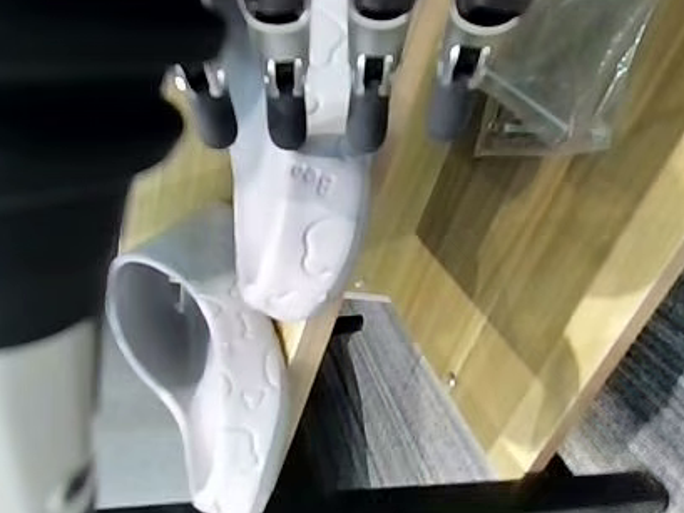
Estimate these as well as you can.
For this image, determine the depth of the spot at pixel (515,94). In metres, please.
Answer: Somewhere near 0.351 m.
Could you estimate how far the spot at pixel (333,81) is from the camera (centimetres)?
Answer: About 16.5 cm.
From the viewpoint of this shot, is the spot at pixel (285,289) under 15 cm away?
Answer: No.
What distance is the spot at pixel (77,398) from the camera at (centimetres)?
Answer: I'd say 7.3 cm.
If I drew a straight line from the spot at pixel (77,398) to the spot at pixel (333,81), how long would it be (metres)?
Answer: Roughly 0.123 m in a straight line.
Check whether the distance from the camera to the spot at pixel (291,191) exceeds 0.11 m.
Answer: Yes.
